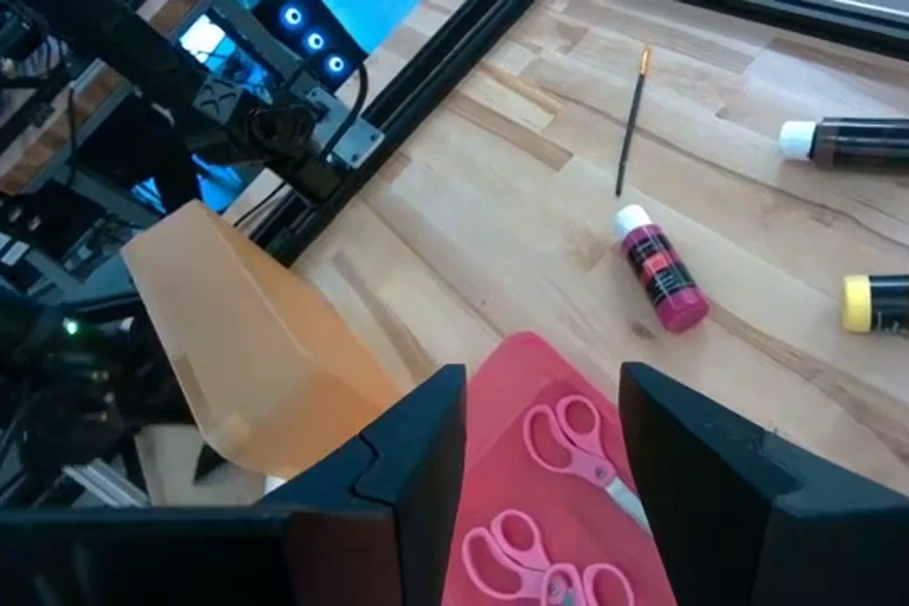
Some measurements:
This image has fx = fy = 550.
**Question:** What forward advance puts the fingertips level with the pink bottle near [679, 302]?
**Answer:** 24.3 cm

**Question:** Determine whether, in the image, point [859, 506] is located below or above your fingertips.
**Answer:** below

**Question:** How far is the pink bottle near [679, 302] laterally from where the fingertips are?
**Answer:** right 10.5 cm

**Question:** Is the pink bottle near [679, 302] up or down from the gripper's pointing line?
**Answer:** down

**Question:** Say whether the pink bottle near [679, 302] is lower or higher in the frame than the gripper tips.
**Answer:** higher

